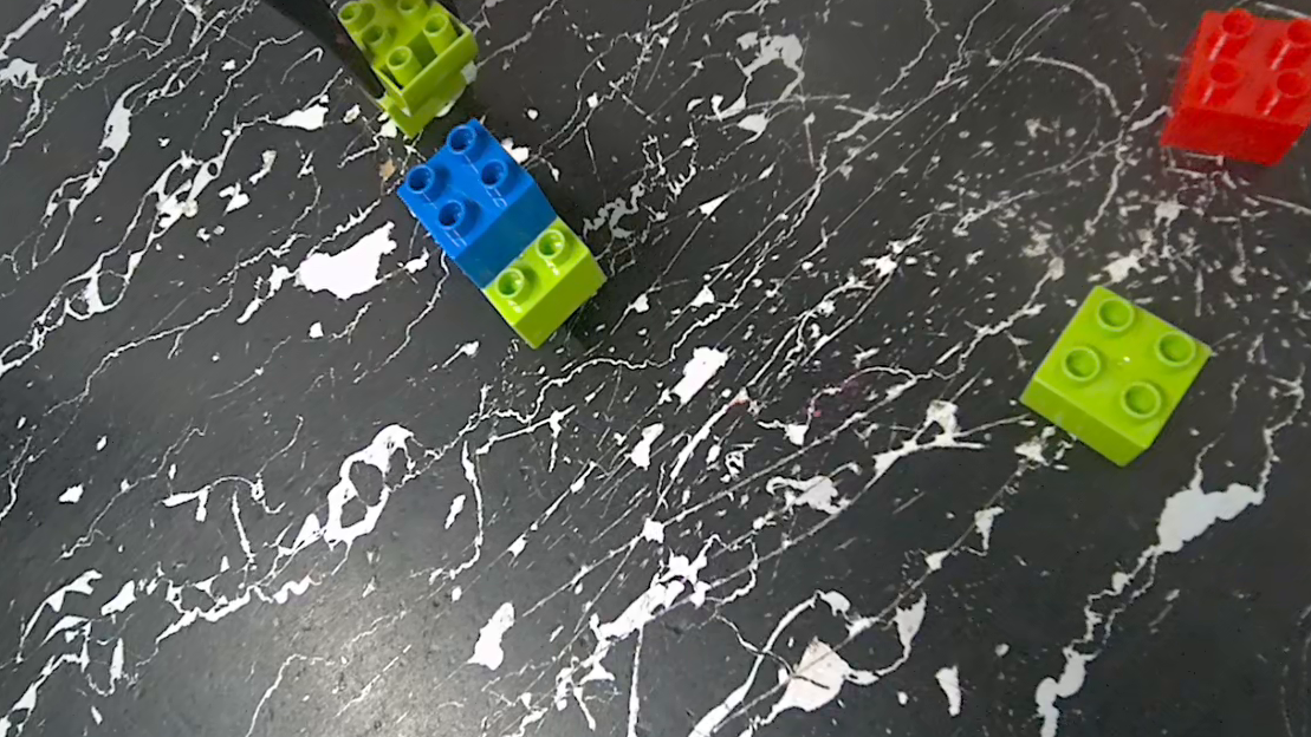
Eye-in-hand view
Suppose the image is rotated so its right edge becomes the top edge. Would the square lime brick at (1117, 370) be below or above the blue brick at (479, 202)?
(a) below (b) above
b
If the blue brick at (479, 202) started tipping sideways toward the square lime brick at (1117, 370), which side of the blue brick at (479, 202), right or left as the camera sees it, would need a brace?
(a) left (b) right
b
